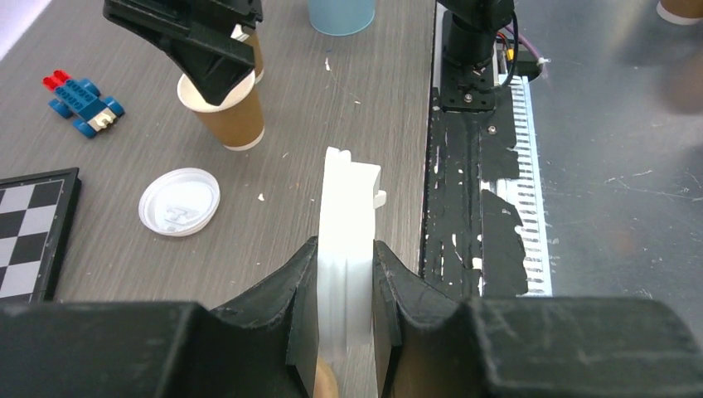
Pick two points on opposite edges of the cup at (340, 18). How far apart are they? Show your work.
Actual size ≈ 10.0 cm
Edge pixels: (309, 18), (373, 18)
Size in pixels = 373 − 309 = 64 px
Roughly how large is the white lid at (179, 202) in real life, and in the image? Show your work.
Actual size ≈ 8.9 cm
Edge pixels: (139, 202), (218, 202)
Size in pixels = 218 − 139 = 79 px
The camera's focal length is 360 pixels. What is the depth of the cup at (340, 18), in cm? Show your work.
Distance from the camera = focal length × actual size / size in pixels = 360 × 10.0 / 64 = 56.2 cm
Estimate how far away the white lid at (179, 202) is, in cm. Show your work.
Distance from the camera = focal length × actual size / size in pixels = 360 × 8.9 / 79 = 40.6 cm
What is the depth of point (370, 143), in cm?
45.9
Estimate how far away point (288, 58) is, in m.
0.54
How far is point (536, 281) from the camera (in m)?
0.36
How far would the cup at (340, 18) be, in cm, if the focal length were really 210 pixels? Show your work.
Distance from the camera = focal length × actual size / size in pixels = 210 × 10.0 / 64 = 32.8 cm
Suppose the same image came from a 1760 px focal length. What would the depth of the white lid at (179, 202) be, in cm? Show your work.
Distance from the camera = focal length × actual size / size in pixels = 1760 × 8.9 / 79 = 198.3 cm
